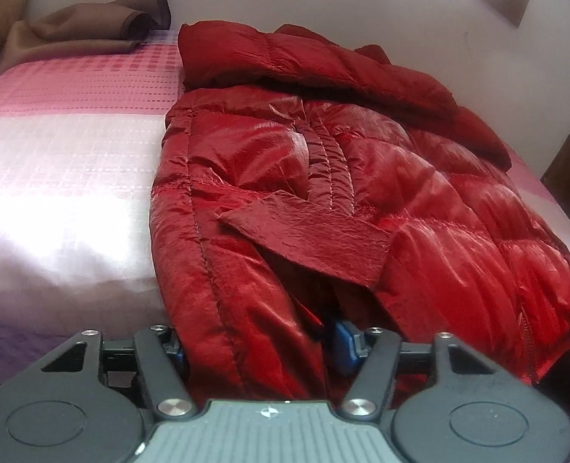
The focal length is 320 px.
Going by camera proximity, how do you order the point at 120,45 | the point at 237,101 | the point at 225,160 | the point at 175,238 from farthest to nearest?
the point at 120,45, the point at 237,101, the point at 225,160, the point at 175,238

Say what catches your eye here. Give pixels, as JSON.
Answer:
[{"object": "pink bed", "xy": [40, 162]}, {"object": "red jacket", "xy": [336, 179]}]

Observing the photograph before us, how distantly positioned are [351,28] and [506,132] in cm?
61.3

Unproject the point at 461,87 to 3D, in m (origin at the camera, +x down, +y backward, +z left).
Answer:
(-0.383, -0.676, -0.468)

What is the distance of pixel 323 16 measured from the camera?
0.537m

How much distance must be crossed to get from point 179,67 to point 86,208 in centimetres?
33.3

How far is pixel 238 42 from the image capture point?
300 mm

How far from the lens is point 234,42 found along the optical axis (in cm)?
29.7

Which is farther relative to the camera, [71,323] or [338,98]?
[338,98]

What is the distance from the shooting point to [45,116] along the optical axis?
231mm

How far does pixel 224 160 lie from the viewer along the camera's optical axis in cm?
17.8

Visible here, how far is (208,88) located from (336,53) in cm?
16.8

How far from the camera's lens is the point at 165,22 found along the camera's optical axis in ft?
1.615

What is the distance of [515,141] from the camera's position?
810mm

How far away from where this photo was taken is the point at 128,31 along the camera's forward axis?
1.324ft

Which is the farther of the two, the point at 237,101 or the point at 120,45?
the point at 120,45

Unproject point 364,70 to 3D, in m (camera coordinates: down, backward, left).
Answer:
(-0.196, -0.340, -0.098)

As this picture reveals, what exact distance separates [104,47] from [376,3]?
1.750ft
